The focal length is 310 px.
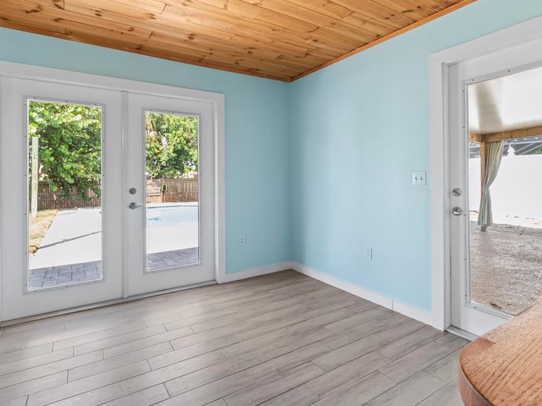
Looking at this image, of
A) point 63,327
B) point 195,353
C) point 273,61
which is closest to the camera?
point 195,353

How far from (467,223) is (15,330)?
11.9ft

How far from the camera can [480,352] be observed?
16.9 inches

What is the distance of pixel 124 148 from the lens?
3081 mm

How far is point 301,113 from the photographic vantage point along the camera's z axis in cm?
384

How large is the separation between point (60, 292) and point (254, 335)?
1.84 m

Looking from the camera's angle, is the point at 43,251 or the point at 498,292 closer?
the point at 498,292

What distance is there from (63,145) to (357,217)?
9.33ft

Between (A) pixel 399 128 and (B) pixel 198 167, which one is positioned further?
(B) pixel 198 167

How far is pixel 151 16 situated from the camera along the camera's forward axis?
94.6 inches

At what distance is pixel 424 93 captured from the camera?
248 cm

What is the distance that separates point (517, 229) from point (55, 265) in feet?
12.1

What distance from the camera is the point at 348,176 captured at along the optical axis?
323 centimetres

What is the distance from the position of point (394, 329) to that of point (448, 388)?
2.30 feet

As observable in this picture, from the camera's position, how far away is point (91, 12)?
2.33 meters

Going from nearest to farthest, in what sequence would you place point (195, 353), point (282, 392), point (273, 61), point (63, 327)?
point (282, 392)
point (195, 353)
point (63, 327)
point (273, 61)

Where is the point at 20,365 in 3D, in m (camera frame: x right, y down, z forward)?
(-1.61, 1.05, 2.02)

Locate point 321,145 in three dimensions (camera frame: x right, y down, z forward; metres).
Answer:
(0.58, -0.65, 3.58)

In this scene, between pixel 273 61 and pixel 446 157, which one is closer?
pixel 446 157

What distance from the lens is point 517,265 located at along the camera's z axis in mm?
2110

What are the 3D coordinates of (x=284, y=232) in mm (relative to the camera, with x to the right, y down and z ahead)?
(180, 384, 4059)

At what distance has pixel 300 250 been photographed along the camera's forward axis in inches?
156

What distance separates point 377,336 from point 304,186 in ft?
6.48
